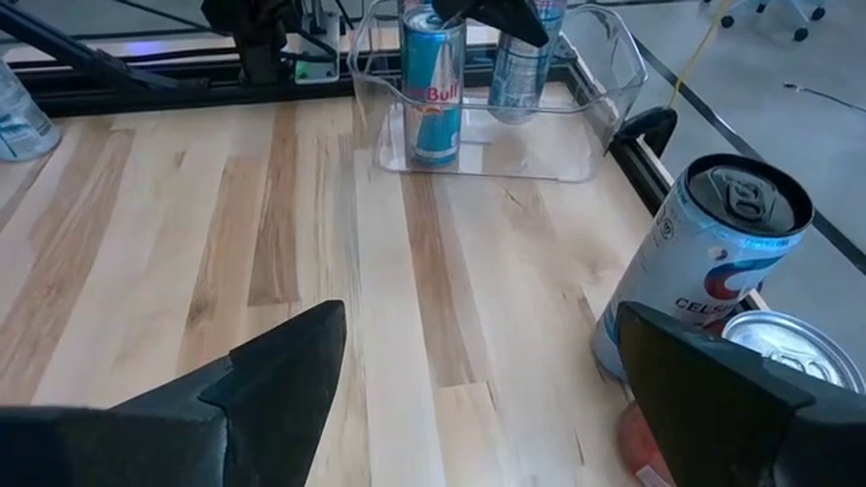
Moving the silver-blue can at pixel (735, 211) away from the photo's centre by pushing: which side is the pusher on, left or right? left
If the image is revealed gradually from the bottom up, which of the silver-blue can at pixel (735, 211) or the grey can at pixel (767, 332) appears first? the grey can
